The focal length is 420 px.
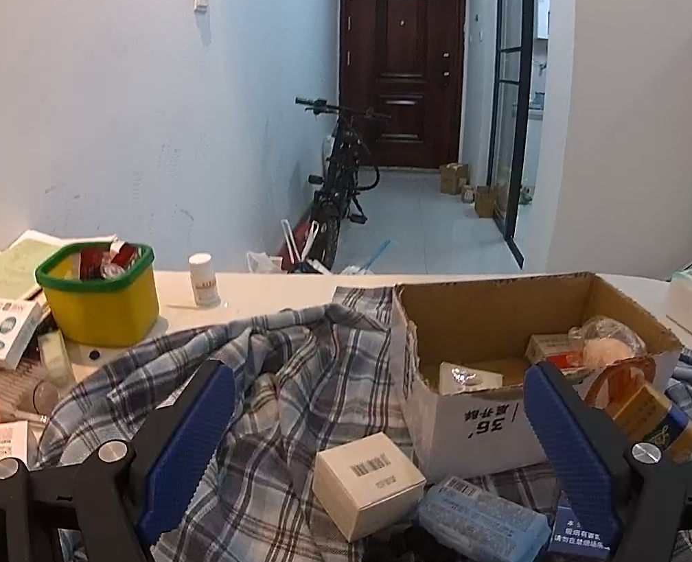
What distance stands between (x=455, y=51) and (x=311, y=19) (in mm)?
1700

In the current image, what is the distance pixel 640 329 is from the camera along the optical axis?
0.969ft

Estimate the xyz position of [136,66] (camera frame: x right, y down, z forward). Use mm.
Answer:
(-521, -504, 839)

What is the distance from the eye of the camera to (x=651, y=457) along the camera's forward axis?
0.06 metres

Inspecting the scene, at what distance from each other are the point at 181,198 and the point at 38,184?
1.868 ft

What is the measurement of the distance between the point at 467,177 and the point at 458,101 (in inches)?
33.95

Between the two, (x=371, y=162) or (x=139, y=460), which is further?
(x=371, y=162)

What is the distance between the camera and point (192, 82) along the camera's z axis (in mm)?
1125

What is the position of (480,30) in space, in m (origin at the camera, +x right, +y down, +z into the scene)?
(1.081, -2.048, 2.893)

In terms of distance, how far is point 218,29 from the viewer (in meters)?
1.22

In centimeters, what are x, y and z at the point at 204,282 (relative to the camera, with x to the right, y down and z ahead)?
(-17.4, 0.3, 49.8)

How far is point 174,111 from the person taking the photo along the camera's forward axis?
1.06 metres

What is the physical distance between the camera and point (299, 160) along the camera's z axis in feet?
8.39

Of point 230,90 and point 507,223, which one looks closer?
point 230,90

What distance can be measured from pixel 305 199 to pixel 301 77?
812mm

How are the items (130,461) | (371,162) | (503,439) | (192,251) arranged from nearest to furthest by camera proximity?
1. (130,461)
2. (503,439)
3. (192,251)
4. (371,162)

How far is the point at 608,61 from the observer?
1.15 metres

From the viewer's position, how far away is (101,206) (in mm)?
805

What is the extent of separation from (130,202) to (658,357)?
1.03 metres

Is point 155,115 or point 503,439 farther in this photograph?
point 155,115

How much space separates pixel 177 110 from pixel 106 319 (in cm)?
89.3

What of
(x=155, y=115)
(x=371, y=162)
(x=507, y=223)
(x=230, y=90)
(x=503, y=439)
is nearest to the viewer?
(x=503, y=439)

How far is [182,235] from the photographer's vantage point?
119.5cm
